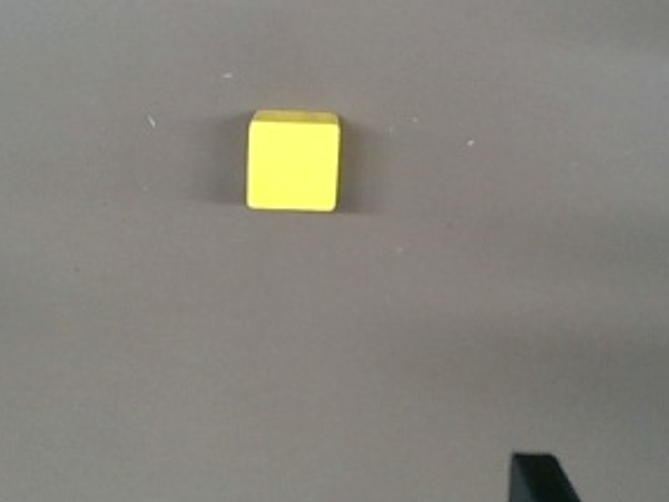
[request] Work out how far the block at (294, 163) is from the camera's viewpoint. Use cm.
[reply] 49.5
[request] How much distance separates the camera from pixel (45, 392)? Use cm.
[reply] 59.5
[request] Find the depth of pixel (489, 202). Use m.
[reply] 0.558
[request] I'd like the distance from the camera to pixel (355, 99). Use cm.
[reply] 53.9
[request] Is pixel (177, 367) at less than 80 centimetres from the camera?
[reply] Yes.
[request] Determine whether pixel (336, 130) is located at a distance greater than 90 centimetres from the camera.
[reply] No.
